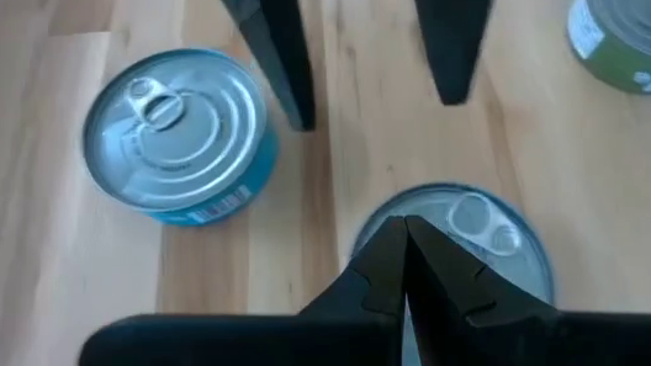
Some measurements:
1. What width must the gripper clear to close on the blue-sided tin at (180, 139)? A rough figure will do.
8 centimeters
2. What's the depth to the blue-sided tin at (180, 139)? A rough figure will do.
18 centimeters
